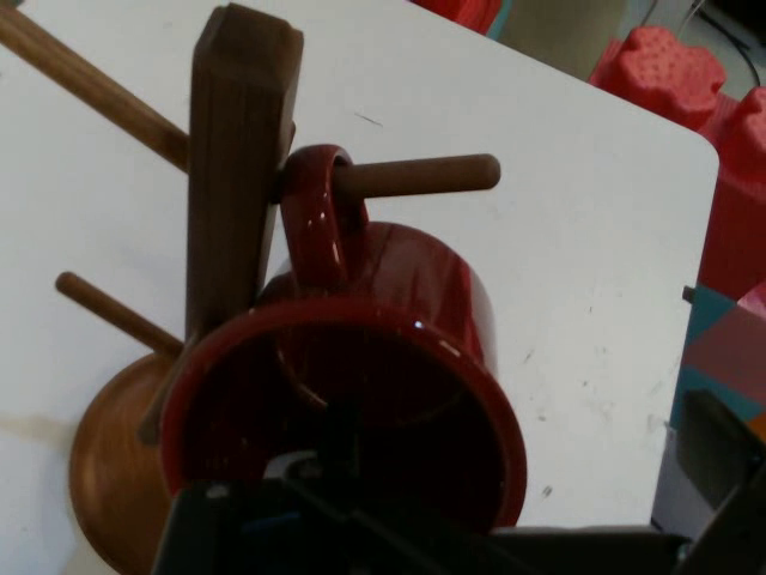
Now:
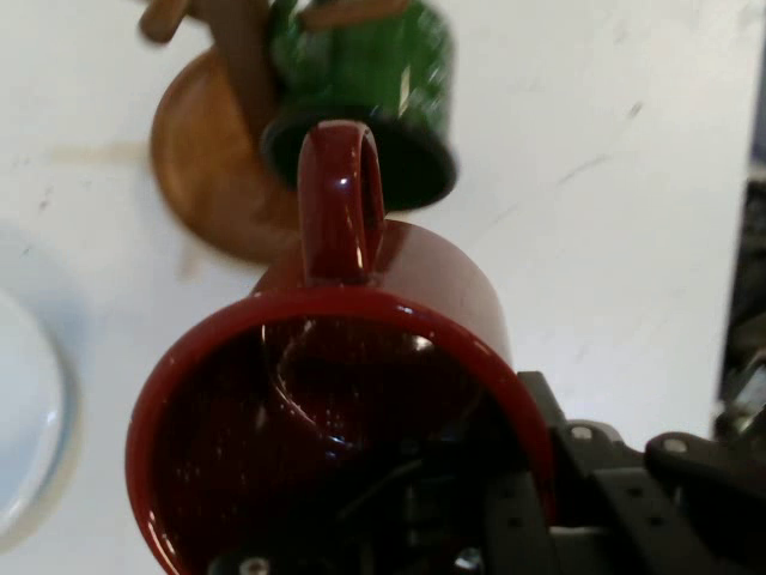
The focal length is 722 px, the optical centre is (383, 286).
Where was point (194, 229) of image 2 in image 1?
[94, 532]
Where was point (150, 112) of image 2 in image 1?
[87, 394]
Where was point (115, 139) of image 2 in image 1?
[42, 415]
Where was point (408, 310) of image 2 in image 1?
moved
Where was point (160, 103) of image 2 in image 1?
[102, 393]
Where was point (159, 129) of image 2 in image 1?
[92, 419]
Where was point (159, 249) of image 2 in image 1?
[49, 544]
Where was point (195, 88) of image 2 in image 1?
[142, 385]
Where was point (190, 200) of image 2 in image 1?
[100, 499]
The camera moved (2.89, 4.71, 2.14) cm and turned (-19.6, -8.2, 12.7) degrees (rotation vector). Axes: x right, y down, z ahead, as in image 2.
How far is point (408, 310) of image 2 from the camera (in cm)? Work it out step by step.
Match in image 1: it moved, so can't triangulate
Depth by eye: about 12.8 cm
